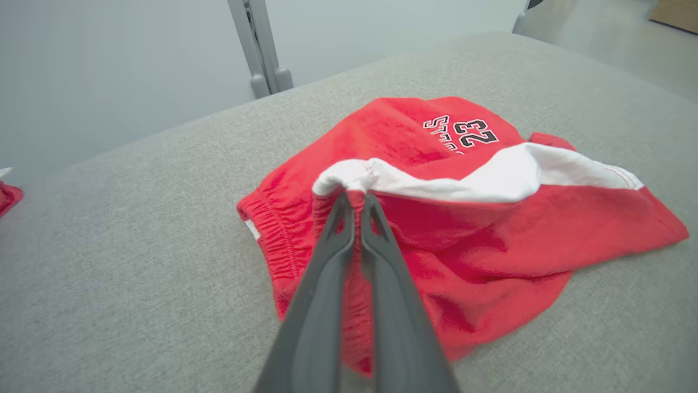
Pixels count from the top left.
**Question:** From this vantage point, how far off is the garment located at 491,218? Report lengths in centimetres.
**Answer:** 15.2 cm.

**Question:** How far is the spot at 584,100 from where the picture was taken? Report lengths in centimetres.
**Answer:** 33.1 cm.

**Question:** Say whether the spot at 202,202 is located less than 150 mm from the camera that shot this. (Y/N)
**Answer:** N.

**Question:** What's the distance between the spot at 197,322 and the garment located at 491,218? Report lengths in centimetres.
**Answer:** 19.1 cm.

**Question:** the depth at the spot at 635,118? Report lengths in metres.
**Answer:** 0.306 m.

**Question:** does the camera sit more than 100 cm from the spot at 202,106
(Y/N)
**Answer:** N.

